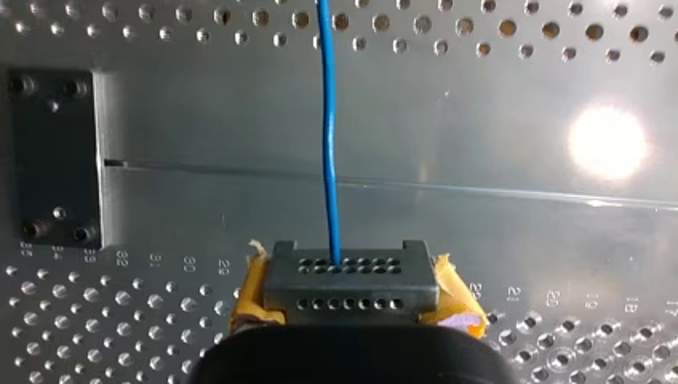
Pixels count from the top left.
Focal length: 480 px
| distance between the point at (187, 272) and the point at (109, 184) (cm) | 6.5 |
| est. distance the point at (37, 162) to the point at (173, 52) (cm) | 10.0 |
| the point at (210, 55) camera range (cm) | 24.9 |
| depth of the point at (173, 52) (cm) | 25.1 |
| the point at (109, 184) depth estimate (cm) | 27.0 |
